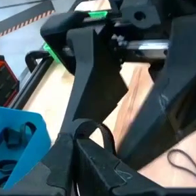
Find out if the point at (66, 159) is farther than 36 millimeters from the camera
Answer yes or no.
Yes
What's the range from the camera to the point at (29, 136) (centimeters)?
40.9 centimeters
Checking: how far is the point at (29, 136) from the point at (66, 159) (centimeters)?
35.9 centimeters
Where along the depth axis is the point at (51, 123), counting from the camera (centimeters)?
42.9 centimeters
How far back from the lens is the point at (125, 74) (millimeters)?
478 millimeters
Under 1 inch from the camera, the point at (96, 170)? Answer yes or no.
No
